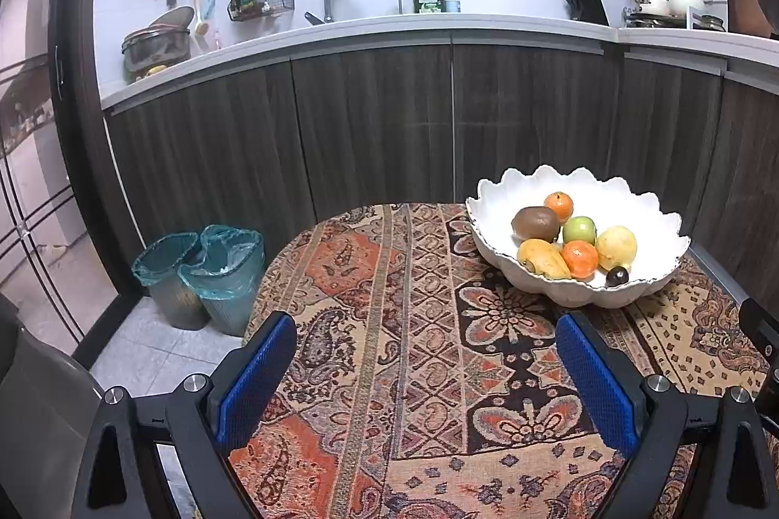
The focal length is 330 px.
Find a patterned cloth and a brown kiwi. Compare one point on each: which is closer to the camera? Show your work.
Patterned cloth: at (425, 423), depth ≈ 22.1 cm
Brown kiwi: at (536, 221), depth ≈ 38.8 cm
Depths: 22.1 < 38.8
Closer to the camera: patterned cloth
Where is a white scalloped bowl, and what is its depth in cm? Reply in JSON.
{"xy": [611, 203], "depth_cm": 44.2}
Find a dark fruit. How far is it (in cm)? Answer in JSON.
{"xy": [617, 274], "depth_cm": 32.1}
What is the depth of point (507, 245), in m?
0.416
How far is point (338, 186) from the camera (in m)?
0.881
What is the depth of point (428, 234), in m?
0.462
